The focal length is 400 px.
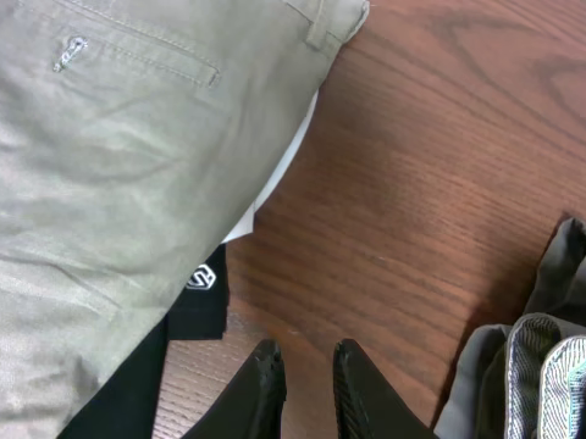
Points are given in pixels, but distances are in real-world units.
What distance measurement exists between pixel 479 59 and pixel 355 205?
15.5 centimetres

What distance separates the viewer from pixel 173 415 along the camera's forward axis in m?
0.208

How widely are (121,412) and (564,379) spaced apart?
0.734 ft

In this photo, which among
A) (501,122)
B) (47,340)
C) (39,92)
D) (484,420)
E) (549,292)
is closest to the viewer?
(47,340)

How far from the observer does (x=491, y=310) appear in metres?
0.244

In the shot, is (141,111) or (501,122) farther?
(501,122)

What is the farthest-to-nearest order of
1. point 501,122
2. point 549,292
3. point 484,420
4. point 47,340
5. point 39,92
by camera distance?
1. point 501,122
2. point 549,292
3. point 484,420
4. point 39,92
5. point 47,340

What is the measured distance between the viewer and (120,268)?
18.4cm

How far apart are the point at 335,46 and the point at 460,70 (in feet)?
0.322

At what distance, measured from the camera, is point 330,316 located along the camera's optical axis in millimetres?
230

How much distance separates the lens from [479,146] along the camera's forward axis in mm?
271

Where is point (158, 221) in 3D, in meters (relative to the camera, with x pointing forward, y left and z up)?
(0.194, 0.065, -0.001)

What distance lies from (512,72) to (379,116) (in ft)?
0.384

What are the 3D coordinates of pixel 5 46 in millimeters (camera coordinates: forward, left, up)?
(195, 138, 83)

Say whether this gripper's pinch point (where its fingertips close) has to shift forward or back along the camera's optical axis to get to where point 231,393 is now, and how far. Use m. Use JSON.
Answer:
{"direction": "back", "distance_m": 0.028}

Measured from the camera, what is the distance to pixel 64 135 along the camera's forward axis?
0.189m

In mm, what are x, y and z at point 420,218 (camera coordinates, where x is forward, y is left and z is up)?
(252, -82, 0)

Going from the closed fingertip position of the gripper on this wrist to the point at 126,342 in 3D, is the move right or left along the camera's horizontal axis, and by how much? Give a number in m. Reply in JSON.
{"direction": "left", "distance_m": 0.082}

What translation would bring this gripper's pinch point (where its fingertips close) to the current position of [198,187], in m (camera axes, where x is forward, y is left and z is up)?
(0.110, 0.051, 0.050)

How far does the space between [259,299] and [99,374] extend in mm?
86

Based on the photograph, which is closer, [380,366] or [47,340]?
[47,340]

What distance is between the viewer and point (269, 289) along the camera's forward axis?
22.9 centimetres

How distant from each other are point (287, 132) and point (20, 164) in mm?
133

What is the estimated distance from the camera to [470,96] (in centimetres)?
28.0

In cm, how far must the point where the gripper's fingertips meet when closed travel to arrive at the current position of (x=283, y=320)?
13.4

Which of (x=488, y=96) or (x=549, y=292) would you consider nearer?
(x=549, y=292)

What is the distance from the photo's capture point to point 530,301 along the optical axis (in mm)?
246
